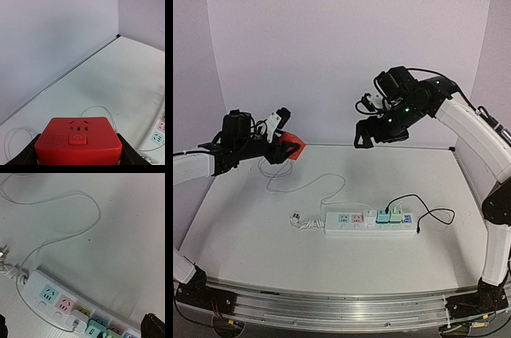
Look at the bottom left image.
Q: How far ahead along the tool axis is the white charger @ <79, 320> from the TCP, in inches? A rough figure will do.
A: Roughly 6 in.
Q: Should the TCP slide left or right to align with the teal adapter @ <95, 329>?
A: Right.
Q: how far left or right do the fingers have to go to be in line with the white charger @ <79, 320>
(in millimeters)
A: Right: 12 mm.
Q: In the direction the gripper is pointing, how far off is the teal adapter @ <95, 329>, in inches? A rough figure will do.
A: Roughly 5 in.
